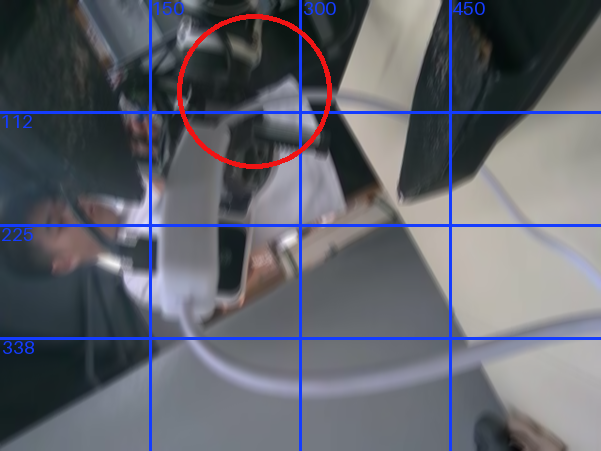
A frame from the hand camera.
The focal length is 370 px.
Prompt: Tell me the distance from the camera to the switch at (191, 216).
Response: about 91 millimetres

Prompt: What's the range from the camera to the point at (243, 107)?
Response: about 150 millimetres

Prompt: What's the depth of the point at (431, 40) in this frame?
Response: about 76 millimetres

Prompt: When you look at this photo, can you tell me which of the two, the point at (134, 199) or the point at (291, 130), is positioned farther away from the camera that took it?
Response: the point at (291, 130)

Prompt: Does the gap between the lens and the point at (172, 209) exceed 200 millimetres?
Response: no

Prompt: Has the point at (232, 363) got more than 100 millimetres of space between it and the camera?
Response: no

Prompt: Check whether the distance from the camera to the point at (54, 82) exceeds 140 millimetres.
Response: no

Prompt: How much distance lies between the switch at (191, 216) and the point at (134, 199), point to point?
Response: about 17 millimetres

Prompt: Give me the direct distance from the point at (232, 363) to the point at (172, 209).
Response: about 40 millimetres

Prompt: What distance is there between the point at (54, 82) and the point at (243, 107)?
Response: about 89 millimetres

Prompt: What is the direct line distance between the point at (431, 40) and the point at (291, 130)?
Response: about 127 millimetres

